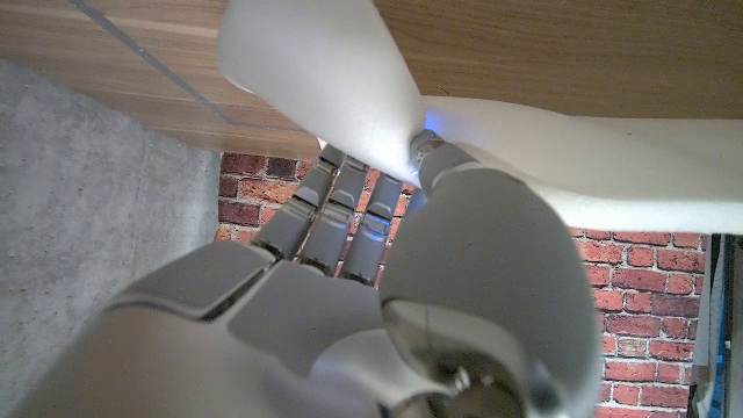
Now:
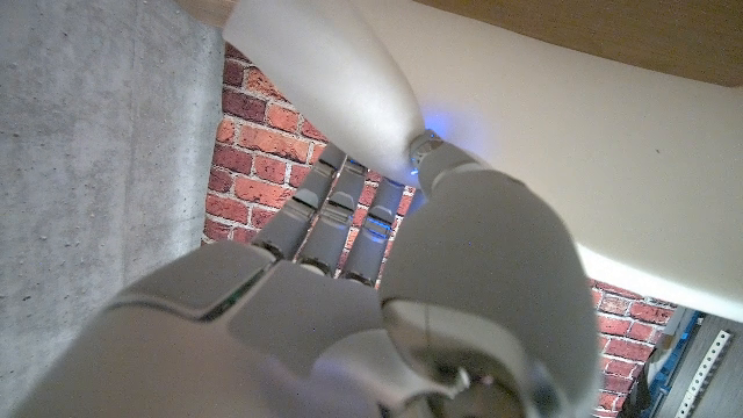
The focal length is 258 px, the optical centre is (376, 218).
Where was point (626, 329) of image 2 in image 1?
[653, 372]
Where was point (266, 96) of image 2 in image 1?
[259, 201]
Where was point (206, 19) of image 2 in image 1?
[203, 145]
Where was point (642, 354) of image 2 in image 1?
[680, 399]
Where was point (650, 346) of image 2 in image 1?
[686, 388]
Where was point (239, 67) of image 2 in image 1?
[234, 180]
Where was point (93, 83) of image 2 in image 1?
[100, 223]
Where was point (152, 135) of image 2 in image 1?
[152, 256]
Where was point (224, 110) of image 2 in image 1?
[220, 220]
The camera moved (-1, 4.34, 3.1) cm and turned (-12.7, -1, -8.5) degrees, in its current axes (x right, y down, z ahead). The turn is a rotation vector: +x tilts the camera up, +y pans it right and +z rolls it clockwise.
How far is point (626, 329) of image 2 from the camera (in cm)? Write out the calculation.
In image 1: (653, 372)
Lens distortion: small, but non-square pixels can throw off triangulation
Depth ≈ 89.0 cm
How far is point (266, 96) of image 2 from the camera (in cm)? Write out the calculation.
In image 1: (259, 201)
Lens distortion: small, but non-square pixels can throw off triangulation
Depth ≈ 70.0 cm
